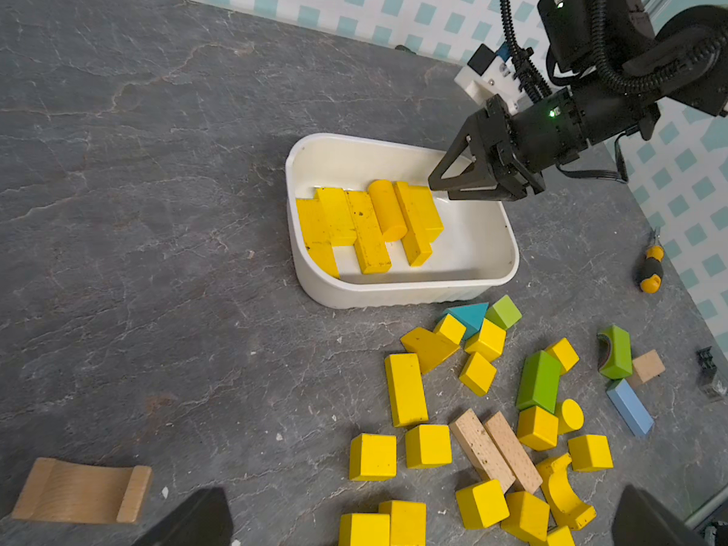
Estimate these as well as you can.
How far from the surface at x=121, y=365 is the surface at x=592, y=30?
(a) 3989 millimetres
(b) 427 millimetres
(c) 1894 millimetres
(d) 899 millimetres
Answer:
(b) 427 millimetres
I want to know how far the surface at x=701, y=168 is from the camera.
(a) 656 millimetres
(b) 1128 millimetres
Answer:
(a) 656 millimetres
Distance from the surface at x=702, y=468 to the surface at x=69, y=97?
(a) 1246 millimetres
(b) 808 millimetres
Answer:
(b) 808 millimetres
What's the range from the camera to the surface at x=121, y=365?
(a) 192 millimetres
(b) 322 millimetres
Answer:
(b) 322 millimetres
